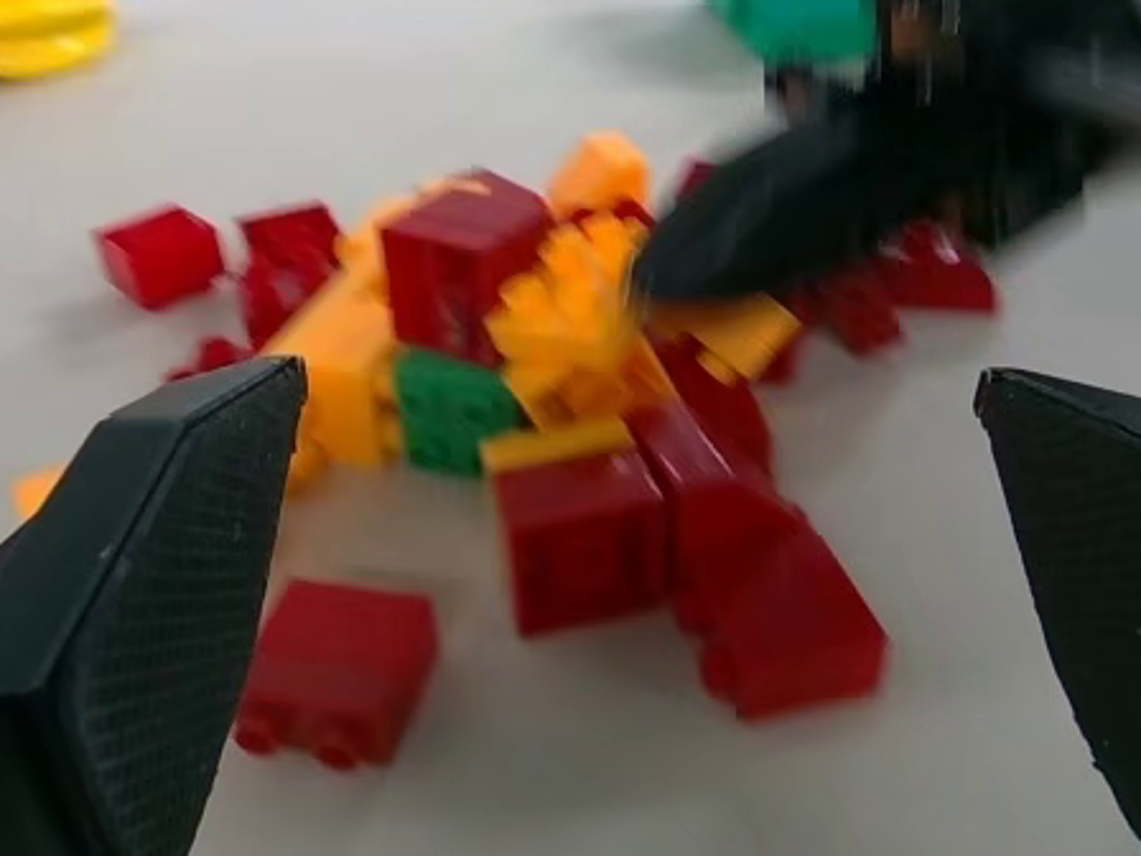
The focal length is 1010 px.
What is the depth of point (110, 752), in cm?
6.2
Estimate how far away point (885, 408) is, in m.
0.277
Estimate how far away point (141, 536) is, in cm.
6.6
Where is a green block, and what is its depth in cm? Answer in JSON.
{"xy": [457, 406], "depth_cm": 24.4}
